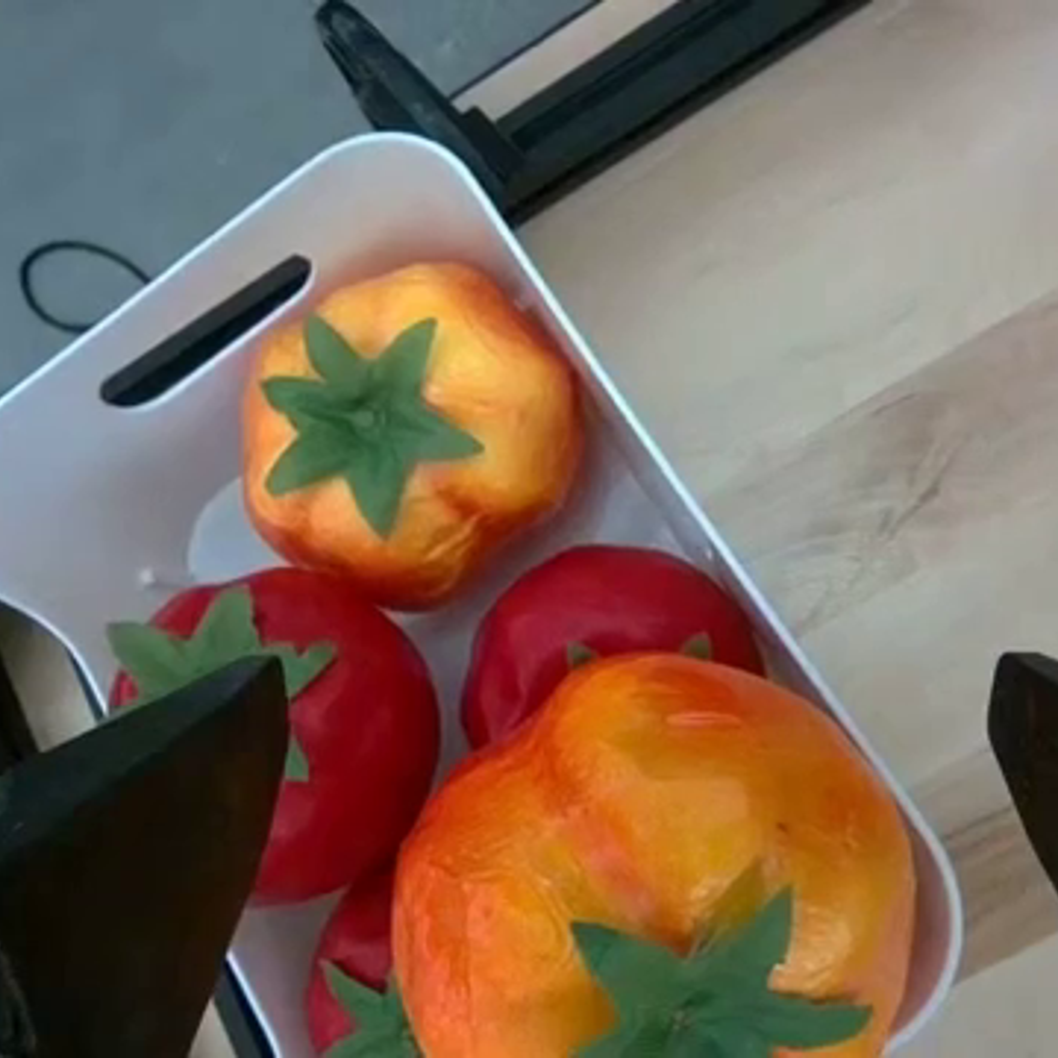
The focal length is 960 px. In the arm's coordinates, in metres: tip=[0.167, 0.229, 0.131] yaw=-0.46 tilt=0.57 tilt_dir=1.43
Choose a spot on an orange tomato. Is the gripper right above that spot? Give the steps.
Orange tomato: at (677, 789)
Spot straight below the gripper: (665, 708)
Error right in the picture ≈ 0.002 m
Error up in the picture ≈ -0.011 m
Picture right, in the arm's axes = (cos(yaw), sin(yaw)) = (cos(-0.46), sin(-0.46)) = (0.896, -0.444)
Picture up, in the arm's axes = (-sin(yaw), cos(yaw)) = (0.444, 0.896)
Move = error right × picture right + error up × picture up = 0.002 × (0.896, -0.444) + (-0.011) × (0.444, 0.896) = (-0.003, -0.011) m
Goal = tip + move = (0.167, 0.229) + (-0.003, -0.011) = (0.164, 0.218) m
Distance to move = √((-0.003)² + (-0.011)²) = 0.011 m
Lined up (within 0.02 m)? 0.011 < 0.02, so yes
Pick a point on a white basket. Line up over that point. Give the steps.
White basket: at (89, 498)
Spot straight below the gripper: (665, 708)
Error right in the picture ≈ -0.143 m
Error up in the picture ≈ 0.052 m
Picture right, in the arm's axes = (cos(yaw), sin(yaw)) = (cos(-0.46), sin(-0.46)) = (0.896, -0.444)
Picture up, in the arm's axes = (-sin(yaw), cos(yaw)) = (0.444, 0.896)
Move = error right × picture right + error up × picture up = -0.143 × (0.896, -0.444) + 0.052 × (0.444, 0.896) = (-0.105, 0.110) m
Goal = tip + move = (0.167, 0.229) + (-0.105, 0.110) = (0.062, 0.339) m
Distance to move = √((-0.105)² + 0.110²) = 0.152 m
Lined up before moving (within 0.02 m)? 0.152 ≥ 0.02, so no
